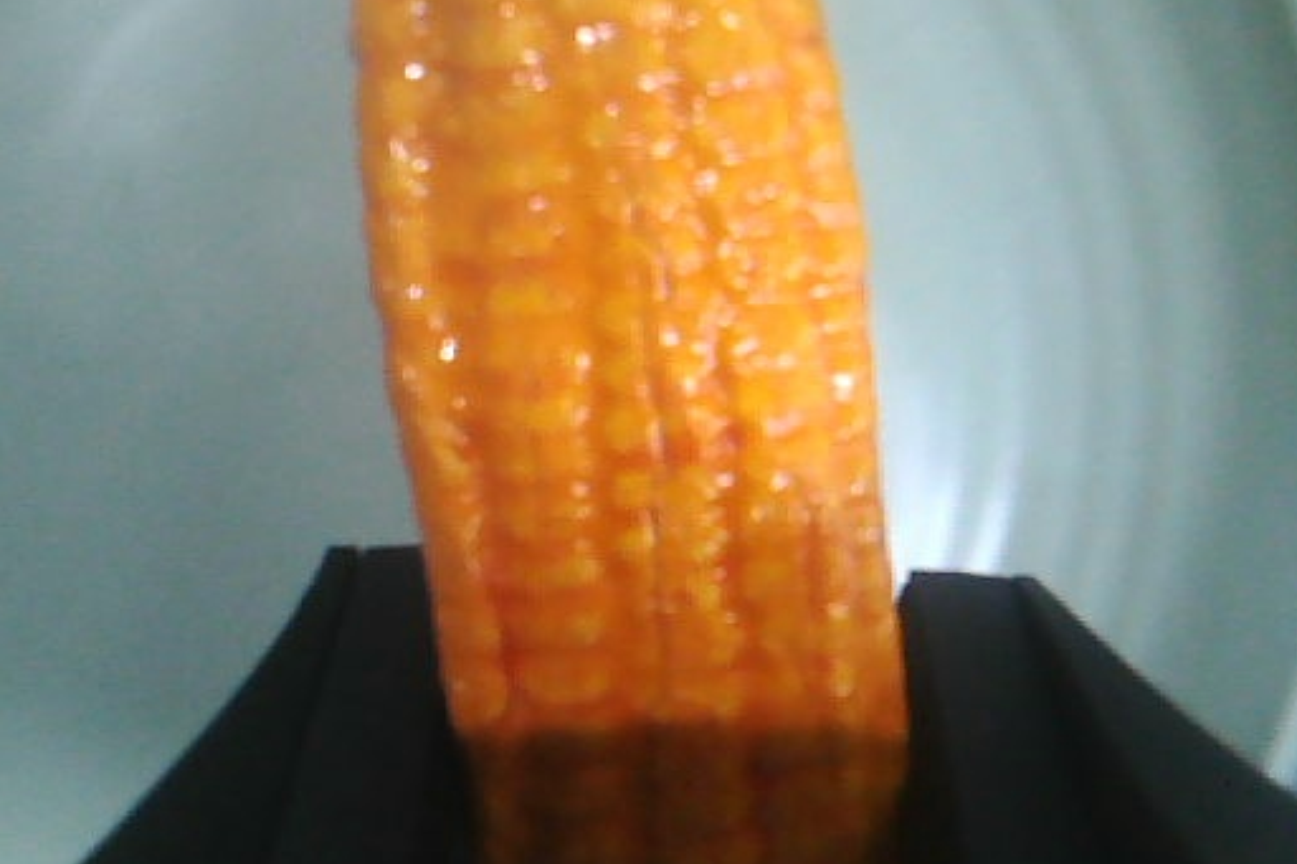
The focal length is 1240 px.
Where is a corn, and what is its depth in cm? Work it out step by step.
Location: (616, 216)
Endpoints: (403, 442), (873, 400)
Apparent size = √((873 − 403)² + (442 − 400)²) = 472 px
Physical size ≈ 3.4 cm
Distance from the camera = focal length × physical size / apparent size = 1240 × 3.4 / 472 = 8.9 cm
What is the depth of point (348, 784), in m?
0.08
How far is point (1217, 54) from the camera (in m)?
0.13
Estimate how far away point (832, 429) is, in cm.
8.9
